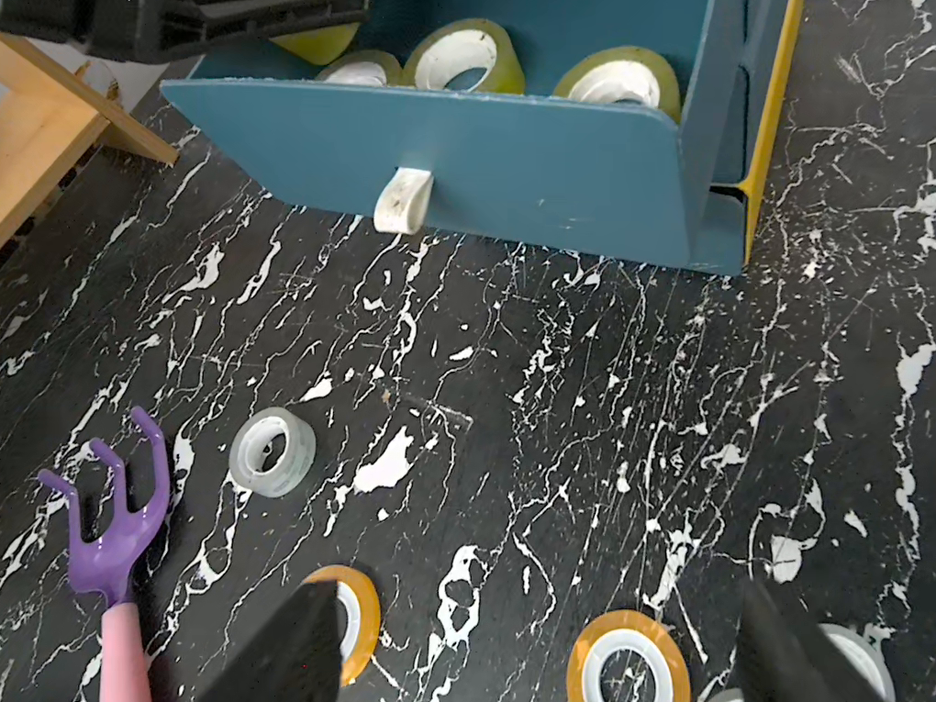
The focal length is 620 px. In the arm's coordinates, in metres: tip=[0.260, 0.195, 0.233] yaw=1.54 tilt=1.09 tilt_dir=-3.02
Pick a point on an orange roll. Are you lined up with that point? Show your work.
Orange roll: at (628, 685)
Spot straight below the gripper: (681, 680)
Gap right in the image: about -0.024 m
Gap up in the image: about -0.002 m
Image right, in the arm's axes = (cos(yaw), sin(yaw)) = (cos(1.54), sin(1.54)) = (0.031, 1.000)
Image up, in the arm's axes = (-sin(yaw), cos(yaw)) = (-1.000, 0.031)
Move = gap right * image right + gap up * image up = -0.024 * (0.031, 1.000) + (-0.002) * (-1.000, 0.031) = (0.001, -0.024) m
Goal = tip + move = (0.260, 0.195) + (0.001, -0.024) = (0.261, 0.171) m
Distance to move = sqrt(0.001^2 + (-0.024)^2) = 0.024 m
Lined up (within 0.02 m)? 0.024 >= 0.02, so no
